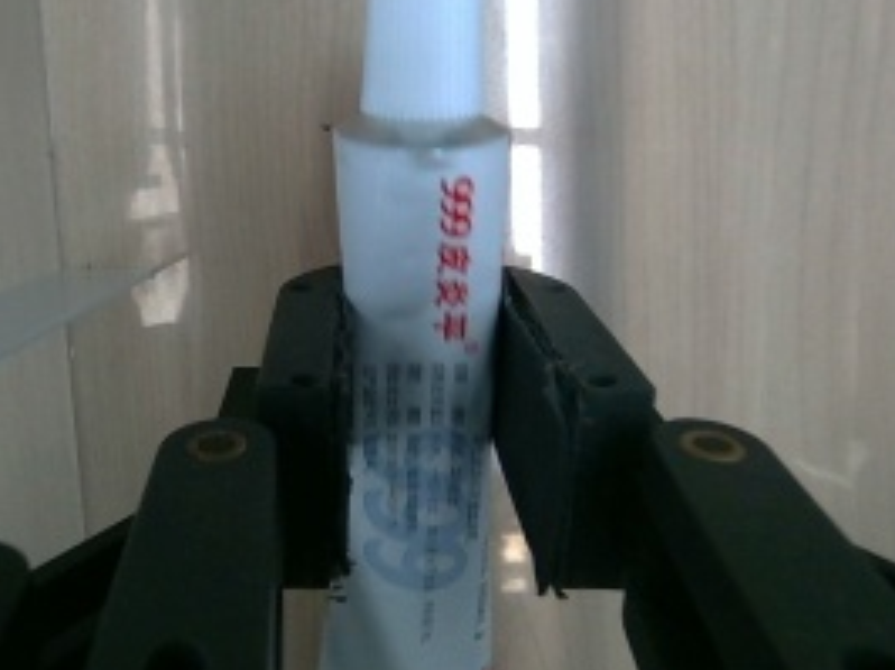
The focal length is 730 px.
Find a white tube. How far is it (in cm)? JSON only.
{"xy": [422, 149], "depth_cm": 8.1}
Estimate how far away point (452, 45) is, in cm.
8.1
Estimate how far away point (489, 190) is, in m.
0.084
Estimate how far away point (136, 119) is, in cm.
12.0
